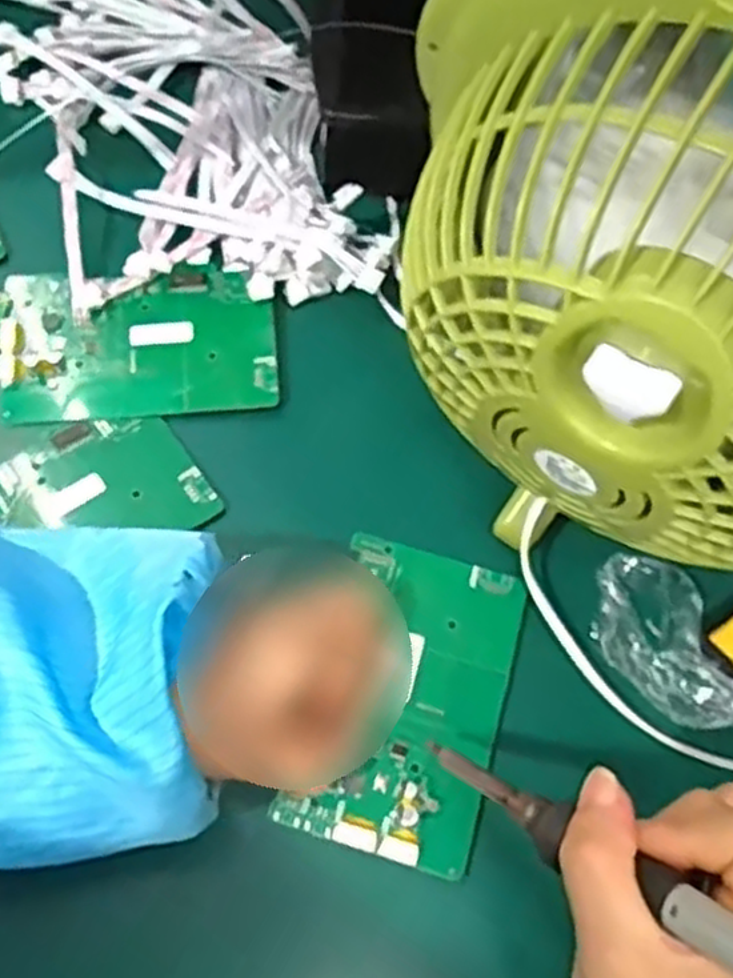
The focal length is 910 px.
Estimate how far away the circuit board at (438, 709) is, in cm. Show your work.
Endpoints: (449, 557), (359, 852)
True span ≈ 13.3 cm
Span in the image = √((449 − 359)² + (852 − 557)²) = 308 px
Distance from the camera = focal length × true span / span in the image = 910 × 13.3 / 308 = 39.3 cm
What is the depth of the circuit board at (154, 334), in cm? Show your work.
Endpoints: (0, 353), (277, 339)
True span ≈ 13.6 cm
Span in the image = √((277 − 0)² + (353 − 339)²) = 277 px
Distance from the camera = focal length × true span / span in the image = 910 × 13.6 / 277 = 44.7 cm
